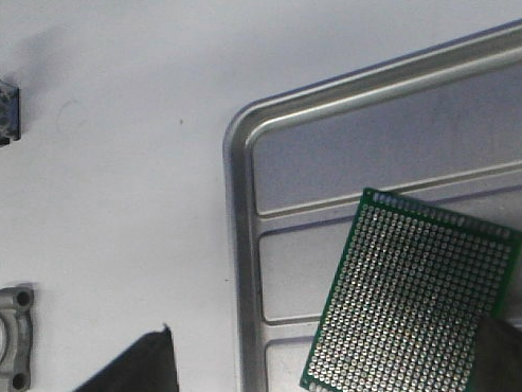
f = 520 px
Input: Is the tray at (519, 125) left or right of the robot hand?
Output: right
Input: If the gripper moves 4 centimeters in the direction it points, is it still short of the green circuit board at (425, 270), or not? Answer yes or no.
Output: yes
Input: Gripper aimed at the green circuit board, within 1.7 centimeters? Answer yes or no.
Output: no
